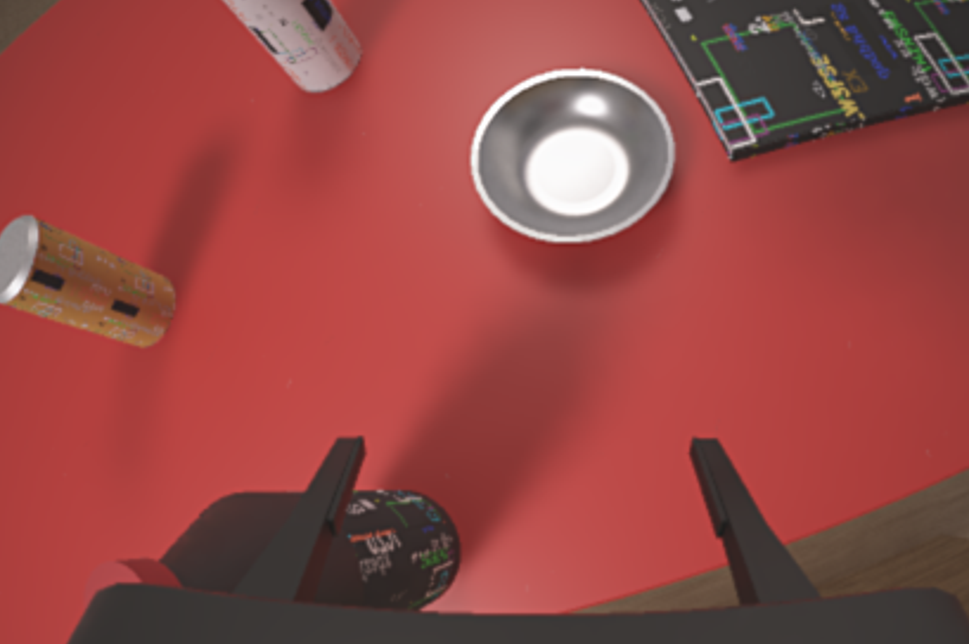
How far to the side of the end effector does the bottle lie (centimetres)? Number only. Use signs: + is right.
-5.6
Are my finger tips less than 80 centimetres off from the book?
Yes.
Say how the jaws should travel, in their own frame, to arrive at the can at [283, 3]. Measure in centimetres. Number only. Count right and up and forward as positive.
[-14.5, 10.9, 27.4]
From the tips of the fingers, how far is it to the bowl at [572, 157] (centimetres)? Number only.
26.6
Tell me the sideways offset of the can at [79, 282] relative to the end effector. Measure in centimetres. Number only. Count right as positive.
-26.1
Estimate the gripper-frame move that brings the fingertips to the point at [451, 479]. Measure in centimetres. Number only. Count right and up and forward as positive.
[-3.9, -14.3, 15.8]
Operator check: the point at [692, 327] left or right of TCP?
right
